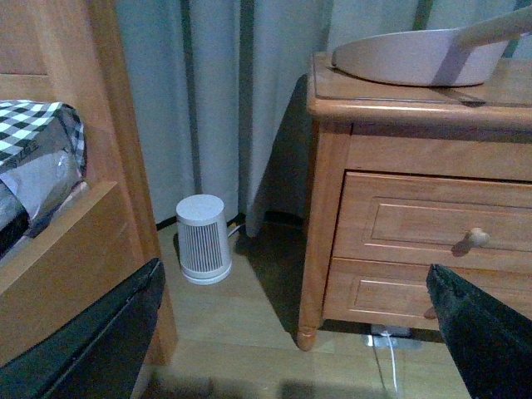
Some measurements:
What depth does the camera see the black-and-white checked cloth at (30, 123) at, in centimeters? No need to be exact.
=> Roughly 31 cm
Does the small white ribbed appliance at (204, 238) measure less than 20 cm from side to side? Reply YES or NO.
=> YES
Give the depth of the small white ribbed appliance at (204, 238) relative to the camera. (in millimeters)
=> Roughly 765 mm
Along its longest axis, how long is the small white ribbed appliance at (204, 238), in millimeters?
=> Roughly 219 mm
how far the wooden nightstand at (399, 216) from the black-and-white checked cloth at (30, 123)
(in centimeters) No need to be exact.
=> Roughly 44 cm
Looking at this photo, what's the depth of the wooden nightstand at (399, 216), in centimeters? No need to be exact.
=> Roughly 45 cm
